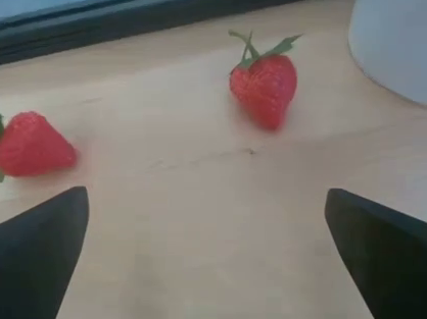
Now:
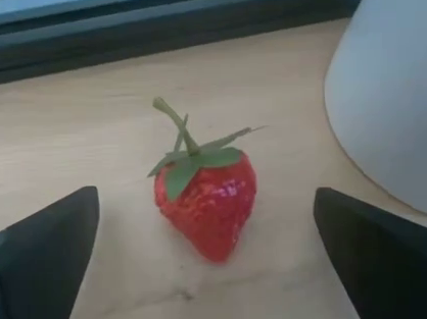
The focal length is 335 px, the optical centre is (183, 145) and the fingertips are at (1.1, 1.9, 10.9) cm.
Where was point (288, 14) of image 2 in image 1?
out of view
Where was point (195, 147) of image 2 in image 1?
[257, 55]
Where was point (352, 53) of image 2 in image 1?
[369, 1]
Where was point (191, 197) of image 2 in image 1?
[256, 74]
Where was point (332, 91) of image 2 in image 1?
[354, 30]
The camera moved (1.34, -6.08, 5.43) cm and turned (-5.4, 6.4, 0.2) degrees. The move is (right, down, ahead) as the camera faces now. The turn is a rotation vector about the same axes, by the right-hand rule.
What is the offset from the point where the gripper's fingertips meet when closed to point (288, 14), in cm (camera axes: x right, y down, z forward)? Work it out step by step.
Match in image 1: out of view, so can't triangulate
Estimated depth: about 14.8 cm
Right of the camera = (x - centre x) * depth / focal length = (288 - 183) * 14.8 / 335 = 4.6 cm
Down from the camera = (y - centre y) * depth / focal length = (14 - 145) * 14.8 / 335 = -5.8 cm
From the fingertips = (right, down, depth) - fingertips = (4.6, -5.8, 14.8) - (1.1, 1.9, 10.9) = (3.5, -7.7, 3.9) cm
Between the fingers? no
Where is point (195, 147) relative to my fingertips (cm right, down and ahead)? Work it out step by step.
Match in image 1: (257, 55)
Lens distortion: small
Corrected for the turn = (257, 55) rotated by (5.4, -6.4, -0.2) degrees = (220, 22)
Parallax in y = 22 - 147 = -125 px
Pixels from centre = 22 - 145 = -123 px
Depth = (focal length * move down - pixels from centre * move ahead) / parallax = (335 * (-6.08) - (-123) * 5.43) / (-125) = (-2036.8 - (-667.89)) / (-125) = -1368.91 / (-125) = 11.0 cm
Right of the camera = (x - centre x) * depth / focal length = (195 - 183) * 11.0 / 335 = 0.4 cm
Down from the camera = (y - centre y) * depth / focal length = (147 - 145) * 11.0 / 335 = 0.1 cm
From the fingertips = (right, down, depth) - fingertips = (0.4, 0.1, 11.0) - (1.1, 1.9, 10.9) = (-0.7, -1.8, 0.1) cm
Between the fingers? maybe
